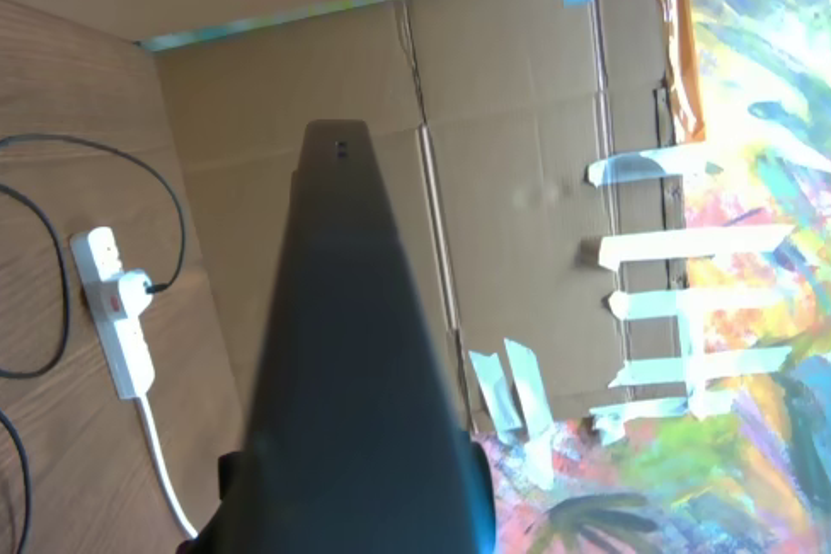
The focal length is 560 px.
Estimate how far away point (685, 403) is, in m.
1.018
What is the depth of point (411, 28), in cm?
92.4
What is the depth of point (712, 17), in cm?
88.6
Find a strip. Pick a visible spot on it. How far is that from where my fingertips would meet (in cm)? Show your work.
Where the fingertips would meet: at (331, 444), depth ~ 9.5 cm
Strip: at (697, 241), depth ~ 95.7 cm
Forward = object depth - fingertip depth = 95.7 - 9.5 = 86.2 cm
Right of the fingertips ~ 63.0 cm
Down from the fingertips ~ -4.6 cm
Distance = sqrt(forward**2 + right**2 + down**2) = sqrt(86.2**2 + 63.0**2 + (-4.6)**2) = 106.9 cm
